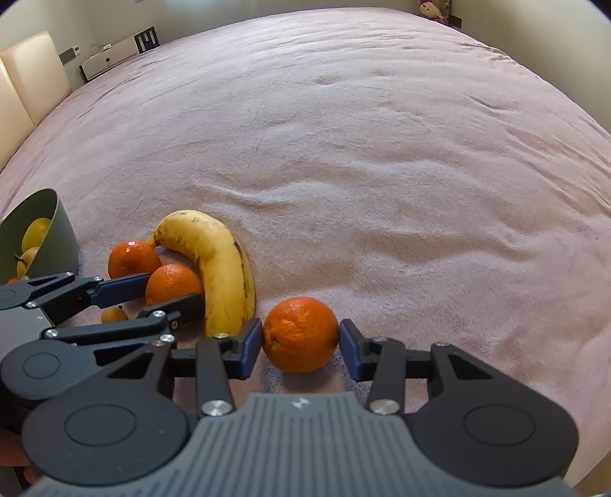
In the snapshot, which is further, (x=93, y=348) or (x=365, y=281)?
(x=365, y=281)

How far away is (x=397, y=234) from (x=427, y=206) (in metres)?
0.044

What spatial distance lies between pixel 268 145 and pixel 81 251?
0.259 meters

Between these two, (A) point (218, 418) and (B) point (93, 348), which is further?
(B) point (93, 348)

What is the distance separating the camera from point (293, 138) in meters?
0.311

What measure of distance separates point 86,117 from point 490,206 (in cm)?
97.8

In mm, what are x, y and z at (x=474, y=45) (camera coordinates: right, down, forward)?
(545, -669, 583)

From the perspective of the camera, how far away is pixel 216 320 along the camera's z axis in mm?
179

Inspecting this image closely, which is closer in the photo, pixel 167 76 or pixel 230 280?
pixel 230 280

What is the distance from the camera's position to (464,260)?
198 millimetres

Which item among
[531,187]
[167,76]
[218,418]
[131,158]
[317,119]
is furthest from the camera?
[167,76]

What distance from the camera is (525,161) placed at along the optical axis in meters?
0.252

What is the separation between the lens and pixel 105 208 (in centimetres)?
30.6

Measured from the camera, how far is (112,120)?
0.501 metres

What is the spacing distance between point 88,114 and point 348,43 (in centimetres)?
77.6

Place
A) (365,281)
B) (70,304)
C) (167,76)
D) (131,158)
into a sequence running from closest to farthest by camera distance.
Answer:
(70,304) → (365,281) → (131,158) → (167,76)

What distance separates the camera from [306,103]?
361 millimetres

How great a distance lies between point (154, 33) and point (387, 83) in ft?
6.904

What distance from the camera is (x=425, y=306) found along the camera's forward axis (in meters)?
0.183

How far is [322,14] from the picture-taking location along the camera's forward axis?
87.7 centimetres

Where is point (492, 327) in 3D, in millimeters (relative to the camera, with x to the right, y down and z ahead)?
(134, 48, 166)

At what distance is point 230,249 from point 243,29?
1.133 metres

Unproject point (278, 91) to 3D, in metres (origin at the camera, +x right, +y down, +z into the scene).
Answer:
(-0.036, -0.264, 0.400)
